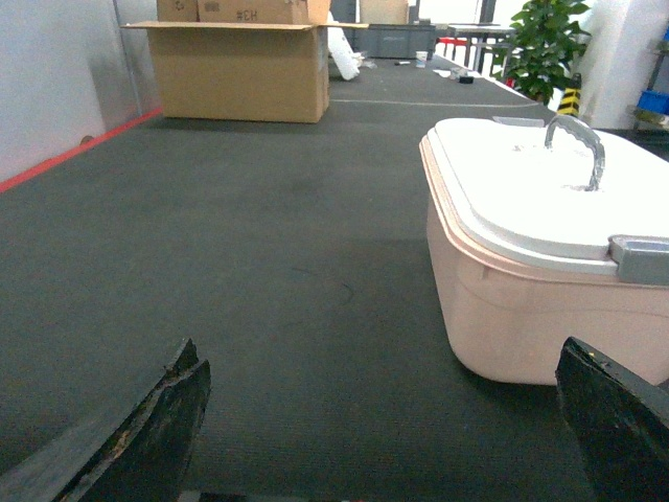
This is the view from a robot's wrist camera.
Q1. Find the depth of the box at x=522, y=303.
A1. About 295 millimeters.

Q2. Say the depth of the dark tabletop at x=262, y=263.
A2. Approximately 539 millimeters.

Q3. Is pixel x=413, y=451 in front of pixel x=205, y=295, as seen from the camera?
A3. yes

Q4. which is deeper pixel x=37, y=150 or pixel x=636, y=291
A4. That would be pixel x=37, y=150.

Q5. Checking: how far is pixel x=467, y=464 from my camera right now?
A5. I'd say 312 millimeters.

